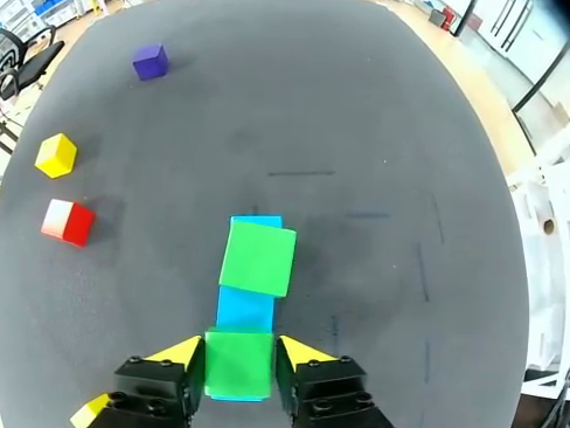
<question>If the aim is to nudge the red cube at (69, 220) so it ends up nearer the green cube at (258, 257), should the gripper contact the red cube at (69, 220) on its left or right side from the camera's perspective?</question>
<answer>left</answer>
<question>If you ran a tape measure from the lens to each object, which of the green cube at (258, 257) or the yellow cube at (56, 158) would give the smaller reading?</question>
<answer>the green cube</answer>
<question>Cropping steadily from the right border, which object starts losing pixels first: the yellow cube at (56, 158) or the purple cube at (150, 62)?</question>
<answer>the purple cube</answer>
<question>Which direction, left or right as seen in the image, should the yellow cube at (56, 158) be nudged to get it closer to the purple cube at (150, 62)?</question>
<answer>right</answer>
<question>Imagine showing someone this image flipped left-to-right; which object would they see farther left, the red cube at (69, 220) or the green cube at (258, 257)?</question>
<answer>the green cube</answer>
